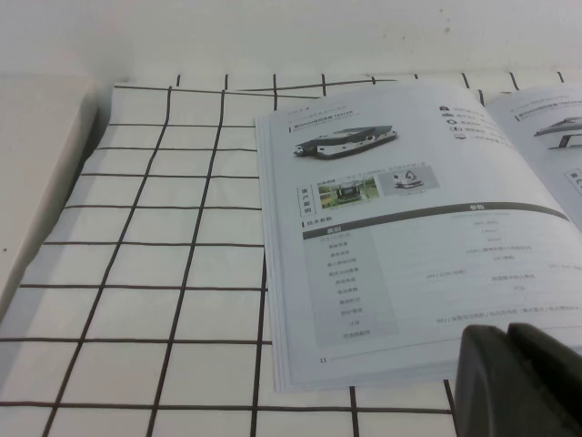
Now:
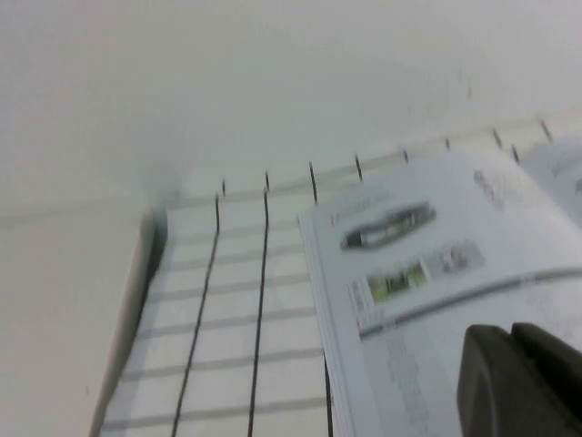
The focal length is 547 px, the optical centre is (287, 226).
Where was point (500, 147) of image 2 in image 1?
[468, 87]
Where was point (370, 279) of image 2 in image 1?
[321, 186]
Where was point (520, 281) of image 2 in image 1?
[470, 208]
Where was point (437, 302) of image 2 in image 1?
[386, 215]
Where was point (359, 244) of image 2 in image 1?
[315, 153]
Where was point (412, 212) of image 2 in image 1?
[373, 131]
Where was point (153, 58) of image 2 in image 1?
out of view
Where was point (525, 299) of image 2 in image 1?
[472, 222]
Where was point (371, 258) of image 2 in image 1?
[325, 168]
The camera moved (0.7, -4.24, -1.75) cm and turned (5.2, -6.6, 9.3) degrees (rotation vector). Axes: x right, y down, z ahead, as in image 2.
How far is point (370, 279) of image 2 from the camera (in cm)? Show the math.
Match in image 1: (321, 186)
Lens distortion: small
With the camera's turn undone = (321, 186) rotated by (-5.2, 6.6, -9.3) degrees = (382, 225)
Parallax in y = 225 − 279 = -54 px
Pixels from centre = 225 − 226 = -1 px
Depth = (focal length × move down − pixels from centre × move ahead) / parallax = (547 × (-4.24) − (-1) × (-1.75)) / (-54) = (-2319.28 − 1.75) / (-54) = -2321.03 / (-54) = 43.0 cm
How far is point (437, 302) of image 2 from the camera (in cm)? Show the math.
Match in image 1: (386, 215)
Lens distortion: small
With the camera's turn undone = (386, 215) rotated by (-5.2, 6.6, -9.3) degrees = (454, 243)
Parallax in y = 243 − 302 = -59 px
Pixels from centre = 243 − 226 = 17 px
Depth = (focal length × move down − pixels from centre × move ahead) / parallax = (547 × (-4.24) − 17 × (-1.75)) / (-59) = (-2319.28 − (-29.75)) / (-59) = -2289.53 / (-59) = 38.8 cm
